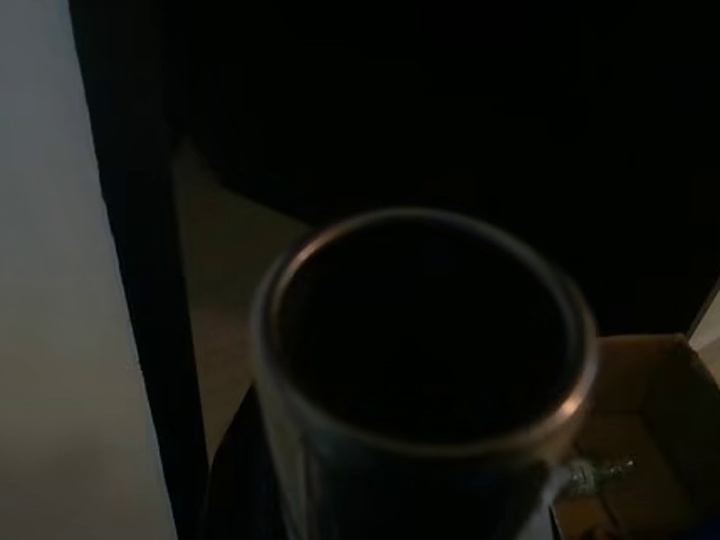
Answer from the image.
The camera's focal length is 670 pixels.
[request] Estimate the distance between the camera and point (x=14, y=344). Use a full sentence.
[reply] From the viewpoint of this photo, point (x=14, y=344) is 34.8cm away.
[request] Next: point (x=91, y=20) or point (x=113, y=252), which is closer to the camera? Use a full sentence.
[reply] Out of point (x=91, y=20) and point (x=113, y=252), closest to the camera is point (x=91, y=20).
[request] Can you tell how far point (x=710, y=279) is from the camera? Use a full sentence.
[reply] The distance between the camera and point (x=710, y=279) comes out to 96.2cm.
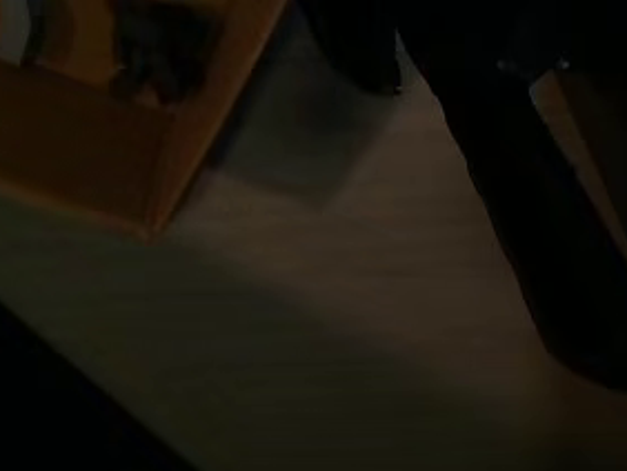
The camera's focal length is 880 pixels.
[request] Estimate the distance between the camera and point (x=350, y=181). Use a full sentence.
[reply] From the viewpoint of this photo, point (x=350, y=181) is 85.1cm away.
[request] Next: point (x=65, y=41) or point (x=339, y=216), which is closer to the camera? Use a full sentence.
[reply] Out of point (x=65, y=41) and point (x=339, y=216), closest to the camera is point (x=65, y=41).
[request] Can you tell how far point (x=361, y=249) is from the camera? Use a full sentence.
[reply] The distance between the camera and point (x=361, y=249) comes out to 89.9cm.
